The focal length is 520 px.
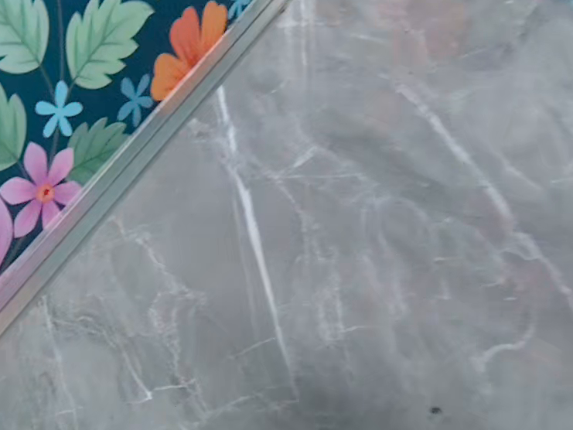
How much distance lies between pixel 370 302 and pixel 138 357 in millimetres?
118

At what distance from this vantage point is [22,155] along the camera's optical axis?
0.312 m

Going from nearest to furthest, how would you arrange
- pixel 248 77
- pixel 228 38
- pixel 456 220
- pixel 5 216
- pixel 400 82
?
pixel 456 220 → pixel 5 216 → pixel 400 82 → pixel 248 77 → pixel 228 38

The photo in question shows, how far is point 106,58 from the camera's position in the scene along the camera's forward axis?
1.140 ft

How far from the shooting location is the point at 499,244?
10.58 inches

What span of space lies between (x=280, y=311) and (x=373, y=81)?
16.7 centimetres

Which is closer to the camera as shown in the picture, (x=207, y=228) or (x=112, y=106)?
(x=207, y=228)

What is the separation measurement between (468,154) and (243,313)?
15.5 cm

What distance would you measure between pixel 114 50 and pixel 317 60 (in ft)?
0.437

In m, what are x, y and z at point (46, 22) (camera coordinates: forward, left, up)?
(0.312, 0.137, 0.100)

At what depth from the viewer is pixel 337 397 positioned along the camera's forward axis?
0.744 feet

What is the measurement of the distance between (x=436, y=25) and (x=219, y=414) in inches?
11.20

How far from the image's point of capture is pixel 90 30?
1.104ft

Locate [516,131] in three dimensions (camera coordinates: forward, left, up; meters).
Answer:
(0.314, -0.131, 0.042)

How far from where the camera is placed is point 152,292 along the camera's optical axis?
272mm

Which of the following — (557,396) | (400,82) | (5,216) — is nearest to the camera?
(557,396)

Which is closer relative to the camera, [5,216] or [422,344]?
[422,344]

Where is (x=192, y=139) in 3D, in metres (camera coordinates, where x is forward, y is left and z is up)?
(0.343, 0.061, 0.042)

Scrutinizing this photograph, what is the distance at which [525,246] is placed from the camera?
26.7 centimetres

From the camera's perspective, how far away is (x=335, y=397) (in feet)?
0.744

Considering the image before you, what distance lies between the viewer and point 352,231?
281 mm

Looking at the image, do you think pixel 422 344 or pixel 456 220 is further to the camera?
pixel 456 220

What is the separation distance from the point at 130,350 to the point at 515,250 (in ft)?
0.654
